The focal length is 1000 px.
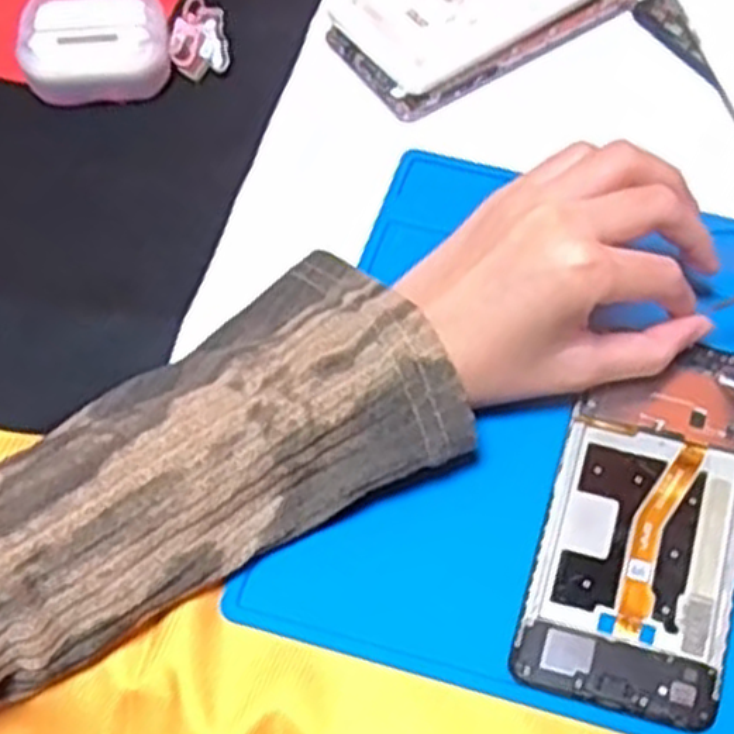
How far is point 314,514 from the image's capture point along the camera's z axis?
0.356 meters

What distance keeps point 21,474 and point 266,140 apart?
20.7 cm

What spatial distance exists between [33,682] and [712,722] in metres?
0.228

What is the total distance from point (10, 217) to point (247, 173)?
10.5cm

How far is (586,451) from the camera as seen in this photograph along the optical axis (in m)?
0.373

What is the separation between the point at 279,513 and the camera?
0.354 m

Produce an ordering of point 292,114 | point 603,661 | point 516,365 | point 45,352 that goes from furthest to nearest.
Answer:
point 292,114
point 45,352
point 516,365
point 603,661

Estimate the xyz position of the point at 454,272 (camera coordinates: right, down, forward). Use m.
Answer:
(0.032, -0.033, 0.365)

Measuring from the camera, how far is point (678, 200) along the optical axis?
1.189ft

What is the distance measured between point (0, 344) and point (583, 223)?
0.242 meters

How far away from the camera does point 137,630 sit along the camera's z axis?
34.4 cm

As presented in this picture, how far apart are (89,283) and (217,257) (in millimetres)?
55

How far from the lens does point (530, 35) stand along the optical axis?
495mm

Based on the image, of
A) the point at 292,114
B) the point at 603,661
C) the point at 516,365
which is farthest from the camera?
the point at 292,114

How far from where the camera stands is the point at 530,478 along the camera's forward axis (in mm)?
370

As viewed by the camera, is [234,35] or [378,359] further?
[234,35]

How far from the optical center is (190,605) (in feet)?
1.146

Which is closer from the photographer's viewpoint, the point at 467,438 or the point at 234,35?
the point at 467,438

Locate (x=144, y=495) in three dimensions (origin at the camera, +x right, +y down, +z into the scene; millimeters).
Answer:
(-73, 43, 332)

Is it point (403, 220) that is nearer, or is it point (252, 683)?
point (252, 683)

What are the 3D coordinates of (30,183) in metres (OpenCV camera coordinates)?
(-0.148, -0.079, 0.470)

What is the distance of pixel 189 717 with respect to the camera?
13.12 inches

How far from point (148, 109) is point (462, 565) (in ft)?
0.893
